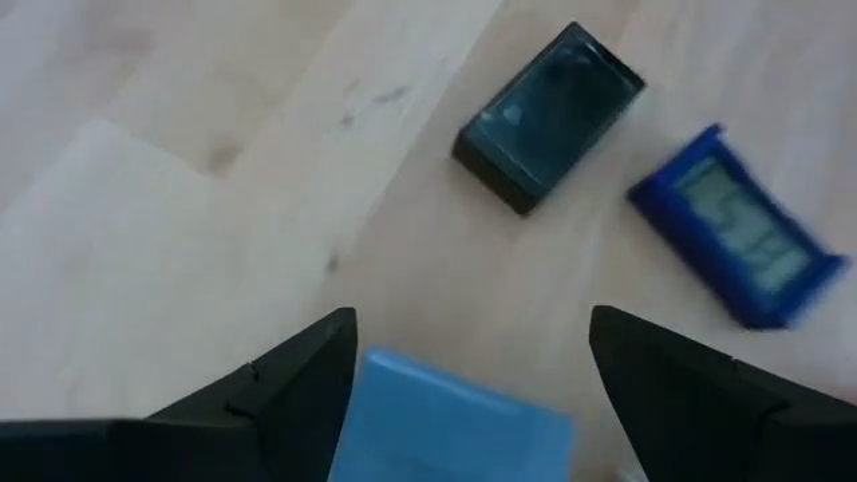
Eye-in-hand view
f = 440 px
- For alignment with the light blue block located at column 449, row 429, what lateral step should the arm take?
- 6 millimeters to the left
- Could you estimate how far the light blue block located at column 449, row 429 is from the camera?
A) 58 millimeters
B) 100 millimeters
- B)
